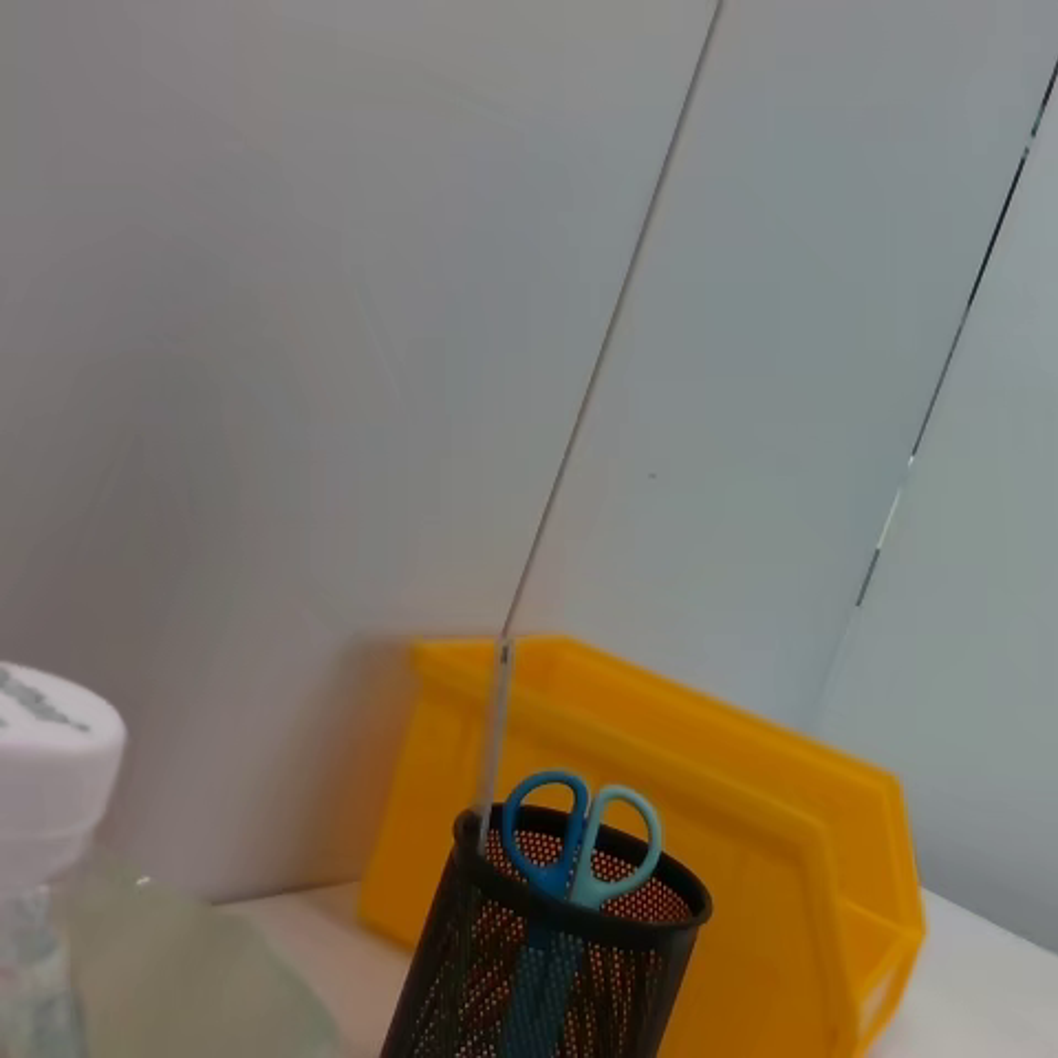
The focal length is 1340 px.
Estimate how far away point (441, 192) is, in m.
0.50
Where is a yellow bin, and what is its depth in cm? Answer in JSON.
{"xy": [785, 825], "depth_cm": 48.1}
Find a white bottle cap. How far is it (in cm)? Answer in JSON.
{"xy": [60, 737], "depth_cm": 16.2}
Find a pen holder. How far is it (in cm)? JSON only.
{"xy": [521, 970], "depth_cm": 37.3}
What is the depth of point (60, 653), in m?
0.43
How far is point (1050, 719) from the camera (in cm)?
92.4
